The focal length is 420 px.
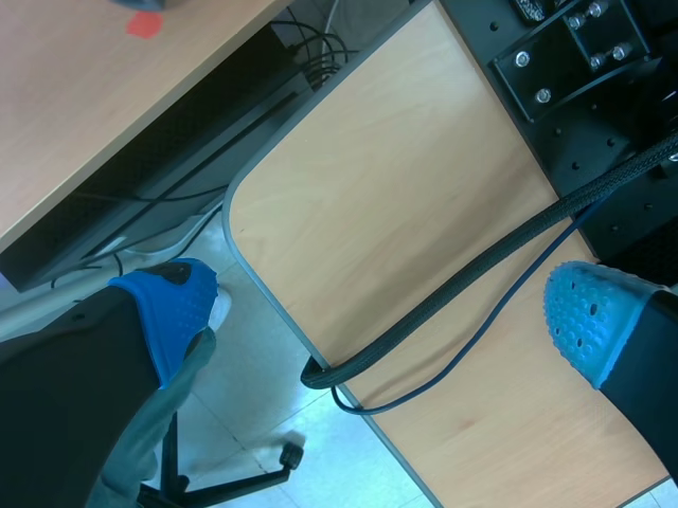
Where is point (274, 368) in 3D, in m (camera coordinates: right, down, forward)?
(-0.183, 0.288, 1.127)

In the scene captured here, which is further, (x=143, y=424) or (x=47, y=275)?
(x=143, y=424)

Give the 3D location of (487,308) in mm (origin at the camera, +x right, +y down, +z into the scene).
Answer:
(123, 39, 352)

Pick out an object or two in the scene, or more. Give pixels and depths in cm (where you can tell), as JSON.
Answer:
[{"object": "wooden desk", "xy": [424, 233], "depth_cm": 33.7}, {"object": "black cable", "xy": [444, 296]}]

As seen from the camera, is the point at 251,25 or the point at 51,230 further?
the point at 51,230

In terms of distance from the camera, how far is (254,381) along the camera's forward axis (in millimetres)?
1137

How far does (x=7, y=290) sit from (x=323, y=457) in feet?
2.982

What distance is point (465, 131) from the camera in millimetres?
319

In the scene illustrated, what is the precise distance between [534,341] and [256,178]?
0.886ft

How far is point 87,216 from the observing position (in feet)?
1.663

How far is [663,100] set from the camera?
0.883 feet

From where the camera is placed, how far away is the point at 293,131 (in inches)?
12.60

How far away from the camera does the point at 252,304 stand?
1083 mm

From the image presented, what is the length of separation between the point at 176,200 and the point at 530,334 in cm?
52.4

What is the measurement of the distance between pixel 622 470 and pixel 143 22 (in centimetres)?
56.7

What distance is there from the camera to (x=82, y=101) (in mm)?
331

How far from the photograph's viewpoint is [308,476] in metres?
1.218

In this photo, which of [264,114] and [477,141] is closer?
[477,141]
